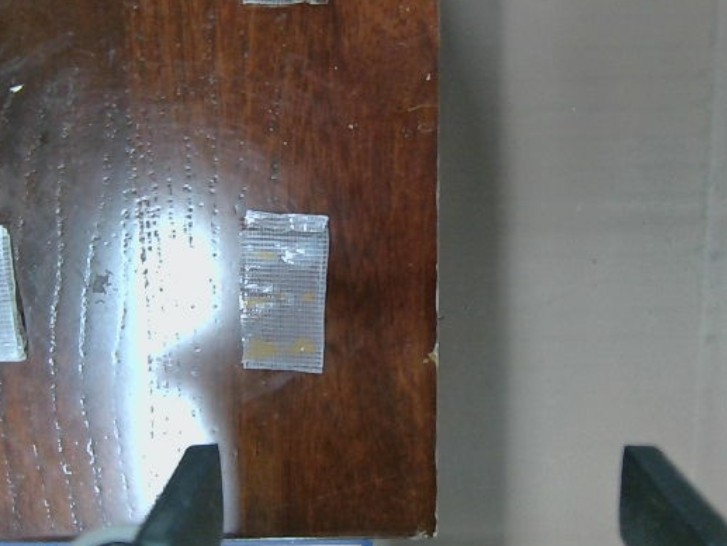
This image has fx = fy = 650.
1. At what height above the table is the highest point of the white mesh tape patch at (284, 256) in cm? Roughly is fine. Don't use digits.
Twenty-two centimetres.
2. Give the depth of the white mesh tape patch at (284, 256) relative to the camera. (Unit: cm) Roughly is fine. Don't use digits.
Twenty-four centimetres.
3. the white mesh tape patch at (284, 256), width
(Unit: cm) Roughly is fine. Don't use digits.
Three centimetres.
